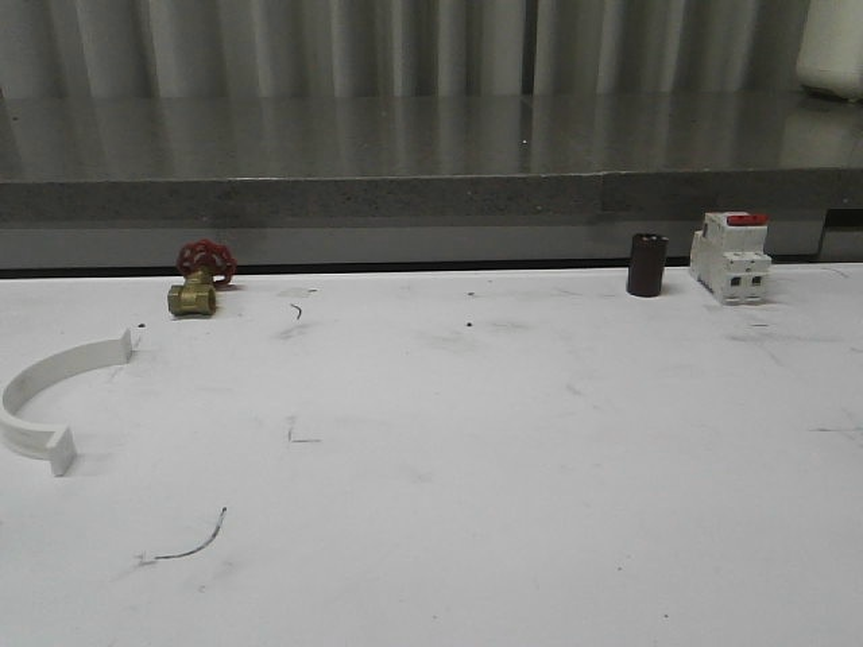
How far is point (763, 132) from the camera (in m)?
1.31
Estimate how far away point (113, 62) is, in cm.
120.3
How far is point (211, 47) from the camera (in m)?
1.23
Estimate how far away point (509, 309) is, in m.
0.57
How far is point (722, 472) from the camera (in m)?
0.37
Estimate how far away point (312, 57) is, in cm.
127.0
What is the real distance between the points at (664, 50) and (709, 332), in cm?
86.8
